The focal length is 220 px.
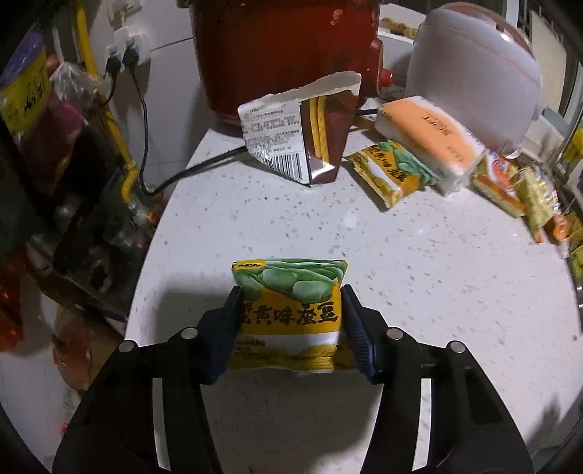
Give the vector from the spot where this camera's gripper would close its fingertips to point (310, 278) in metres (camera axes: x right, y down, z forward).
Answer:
(0.009, -0.014, -0.018)

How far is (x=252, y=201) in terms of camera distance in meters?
0.170

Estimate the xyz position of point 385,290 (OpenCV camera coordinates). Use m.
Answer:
(0.058, 0.033, 0.130)

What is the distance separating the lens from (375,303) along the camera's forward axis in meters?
0.125

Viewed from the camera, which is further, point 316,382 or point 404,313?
point 404,313

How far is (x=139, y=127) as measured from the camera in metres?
0.390

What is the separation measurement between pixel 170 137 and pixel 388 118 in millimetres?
464

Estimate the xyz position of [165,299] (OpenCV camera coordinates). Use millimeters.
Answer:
(-82, 40, 124)

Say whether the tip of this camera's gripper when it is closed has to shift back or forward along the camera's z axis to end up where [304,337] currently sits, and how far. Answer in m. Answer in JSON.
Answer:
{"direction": "back", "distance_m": 0.037}

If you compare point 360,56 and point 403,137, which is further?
point 403,137

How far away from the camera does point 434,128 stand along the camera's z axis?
0.560 ft

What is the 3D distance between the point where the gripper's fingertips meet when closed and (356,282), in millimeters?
40

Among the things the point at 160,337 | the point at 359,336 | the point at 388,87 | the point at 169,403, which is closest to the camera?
the point at 169,403

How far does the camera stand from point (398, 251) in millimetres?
145

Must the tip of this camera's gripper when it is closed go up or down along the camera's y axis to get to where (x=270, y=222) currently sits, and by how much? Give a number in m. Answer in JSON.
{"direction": "up", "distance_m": 0.045}

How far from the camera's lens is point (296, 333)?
3.71 inches

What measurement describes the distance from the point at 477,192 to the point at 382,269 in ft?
0.574

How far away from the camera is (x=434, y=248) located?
14.7cm

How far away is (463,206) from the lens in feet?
0.568

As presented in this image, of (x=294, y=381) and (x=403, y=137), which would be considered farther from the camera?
(x=403, y=137)

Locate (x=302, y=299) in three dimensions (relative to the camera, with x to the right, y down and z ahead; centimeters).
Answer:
(0.5, 3.0, 10.3)

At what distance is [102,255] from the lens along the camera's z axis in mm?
539

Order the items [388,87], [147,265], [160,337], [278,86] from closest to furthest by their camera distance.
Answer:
[160,337]
[147,265]
[278,86]
[388,87]

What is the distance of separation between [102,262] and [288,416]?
0.775 m

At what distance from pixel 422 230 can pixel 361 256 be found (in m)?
0.061

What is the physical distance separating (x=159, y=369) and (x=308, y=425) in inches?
3.16

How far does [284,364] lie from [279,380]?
0.022 m
